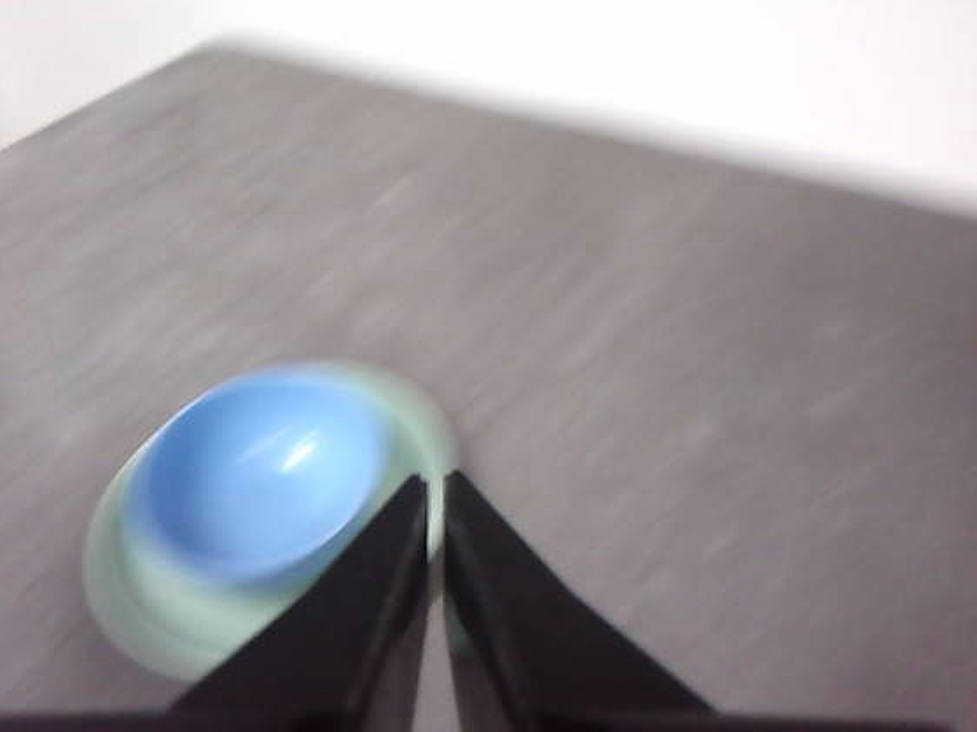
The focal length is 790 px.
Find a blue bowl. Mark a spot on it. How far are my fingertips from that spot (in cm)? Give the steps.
Where the fingertips would meet: pixel (438, 499), depth ≈ 12.3 cm
Blue bowl: pixel (261, 470), depth ≈ 48.6 cm
Forward = object depth - fingertip depth = 48.6 - 12.3 = 36.3 cm
Right of the fingertips ≈ -10.6 cm
Down from the fingertips ≈ 6.9 cm
Straight-line distance = √(forward² + right² + down²) = √(36.3² + (-10.6)² + 6.9²) = 38.4 cm
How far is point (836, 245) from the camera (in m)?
0.646
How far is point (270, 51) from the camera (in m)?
0.998
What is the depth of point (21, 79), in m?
1.306
